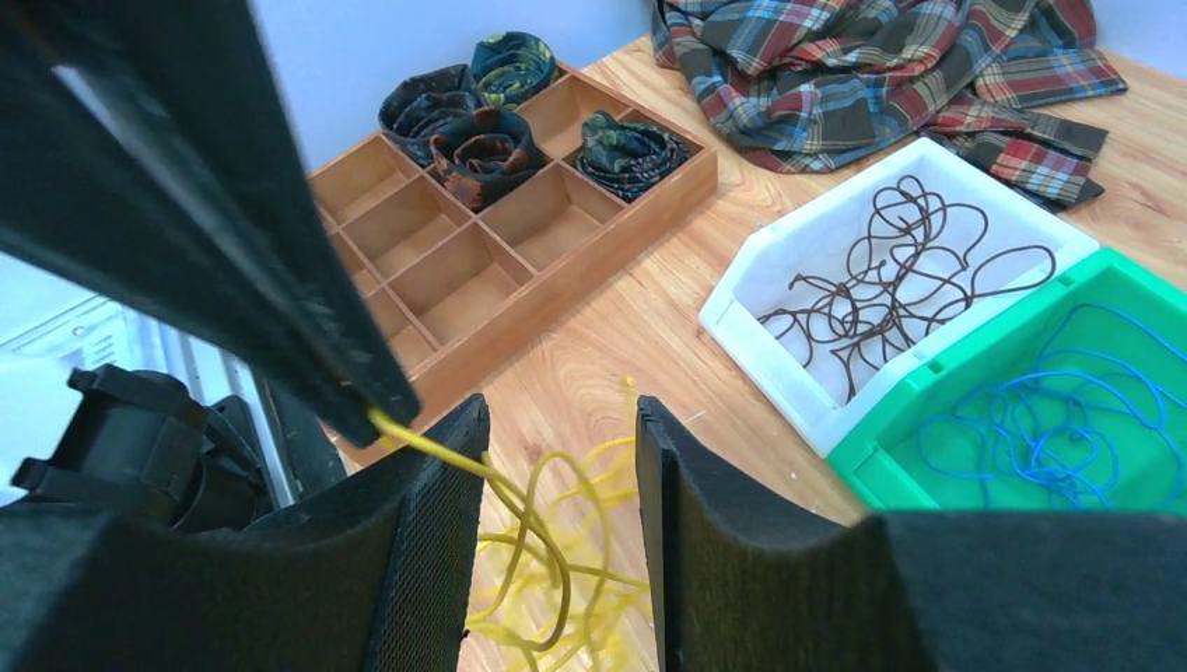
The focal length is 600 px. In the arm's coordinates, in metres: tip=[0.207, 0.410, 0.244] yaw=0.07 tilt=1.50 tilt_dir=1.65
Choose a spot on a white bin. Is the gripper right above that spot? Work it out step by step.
White bin: pixel (801, 245)
Where the gripper would land: (645, 611)
Gap right in the picture ≈ 0.114 m
Gap up in the picture ≈ 0.198 m
Picture right, in the arm's axes = (cos(yaw), sin(yaw)) = (cos(0.07), sin(0.07)) = (0.998, 0.070)
Picture up, in the arm's axes = (-sin(yaw), cos(yaw)) = (-0.070, 0.998)
Move = gap right · picture right + gap up · picture up = 0.114 · (0.998, 0.070) + 0.198 · (-0.070, 0.998) = (0.100, 0.206) m
New position = tip + move = (0.207, 0.410) + (0.100, 0.206) = (0.307, 0.616) m
Length of the move = √(0.100² + 0.206²) = 0.229 m
Lined up (within 0.02 m)? 0.229 ≥ 0.02, so no
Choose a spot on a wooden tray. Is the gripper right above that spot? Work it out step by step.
Wooden tray: pixel (472, 279)
Where the gripper would land: (645, 611)
Gap right in the picture ≈ -0.127 m
Gap up in the picture ≈ 0.252 m
Picture right, in the arm's axes = (cos(yaw), sin(yaw)) = (cos(0.07), sin(0.07)) = (0.998, 0.070)
Picture up, in the arm's axes = (-sin(yaw), cos(yaw)) = (-0.070, 0.998)
Move = gap right · picture right + gap up · picture up = -0.127 · (0.998, 0.070) + 0.252 · (-0.070, 0.998) = (-0.144, 0.243) m
New position = tip + move = (0.207, 0.410) + (-0.144, 0.243) = (0.063, 0.653) m
Length of the move = √((-0.144)² + 0.243²) = 0.282 m
Lined up (within 0.02 m)? 0.282 ≥ 0.02, so no
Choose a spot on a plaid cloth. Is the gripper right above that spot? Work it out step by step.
Plaid cloth: pixel (631, 153)
Where the gripper would land: (645, 611)
Gap right in the picture ≈ 0.012 m, ignoring height (the point only appears left of the landing spot because of the viewpoint)
Gap up in the picture ≈ 0.308 m
Picture right, in the arm's axes = (cos(yaw), sin(yaw)) = (cos(0.07), sin(0.07)) = (0.998, 0.070)
Picture up, in the arm's axes = (-sin(yaw), cos(yaw)) = (-0.070, 0.998)
Move = gap right · picture right + gap up · picture up = 0.012 · (0.998, 0.070) + 0.308 · (-0.070, 0.998) = (-0.010, 0.308) m
New position = tip + move = (0.207, 0.410) + (-0.010, 0.308) = (0.197, 0.718) m
Length of the move = √((-0.010)² + 0.308²) = 0.308 m
Lined up (within 0.02 m)? 0.308 ≥ 0.02, so no
